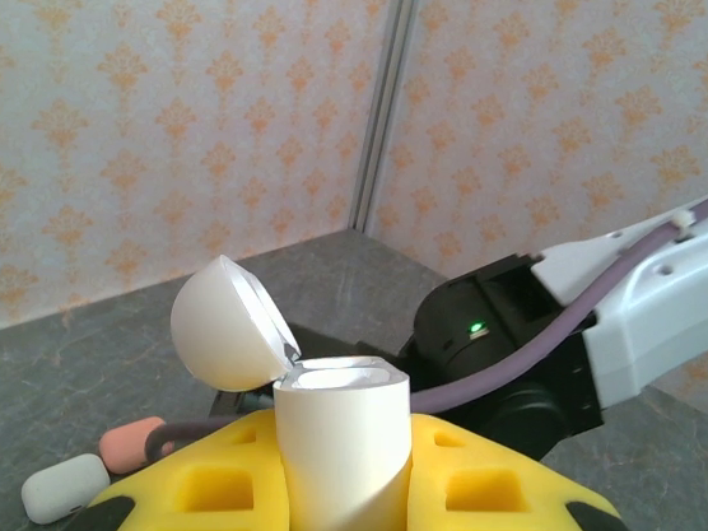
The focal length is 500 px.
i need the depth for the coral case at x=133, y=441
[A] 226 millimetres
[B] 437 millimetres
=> [B] 437 millimetres
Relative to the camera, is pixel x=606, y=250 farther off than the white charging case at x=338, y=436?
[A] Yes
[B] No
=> [A] Yes
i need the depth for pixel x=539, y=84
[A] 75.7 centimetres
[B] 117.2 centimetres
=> [A] 75.7 centimetres
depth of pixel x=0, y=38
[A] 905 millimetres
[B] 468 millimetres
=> [B] 468 millimetres
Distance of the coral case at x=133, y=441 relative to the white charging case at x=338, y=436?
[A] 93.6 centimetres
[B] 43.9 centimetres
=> [B] 43.9 centimetres
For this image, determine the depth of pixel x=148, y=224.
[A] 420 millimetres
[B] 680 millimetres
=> [B] 680 millimetres
